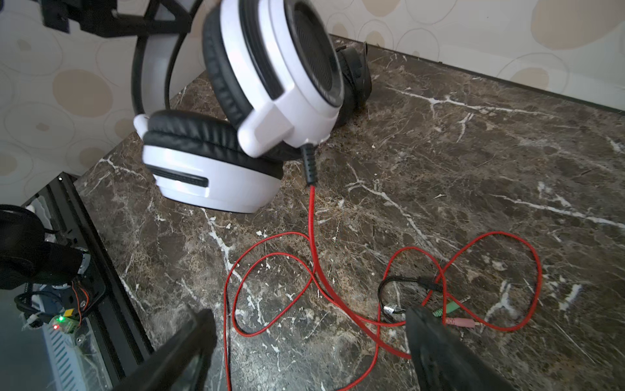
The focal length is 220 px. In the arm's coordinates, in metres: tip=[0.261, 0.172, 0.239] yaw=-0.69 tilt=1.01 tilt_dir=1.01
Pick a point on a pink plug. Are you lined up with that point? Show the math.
Pink plug: at (461, 322)
Spot straight below the gripper: (345, 326)
Error right in the image ≈ 0.137 m
Error up in the image ≈ 0.002 m
Image right, in the arm's axes = (cos(yaw), sin(yaw)) = (cos(-0.69), sin(-0.69)) = (0.771, -0.637)
Image up, in the arm's axes = (-sin(yaw), cos(yaw)) = (0.637, 0.771)
Move = error right · image right + error up · image up = 0.137 · (0.771, -0.637) + 0.002 · (0.637, 0.771) = (0.107, -0.086) m
Target = tip + move = (0.261, 0.172) + (0.107, -0.086) = (0.368, 0.086) m
Length of the move = √(0.107² + (-0.086)²) = 0.137 m
Lined up (within 0.02 m)? 0.137 ≥ 0.02, so no
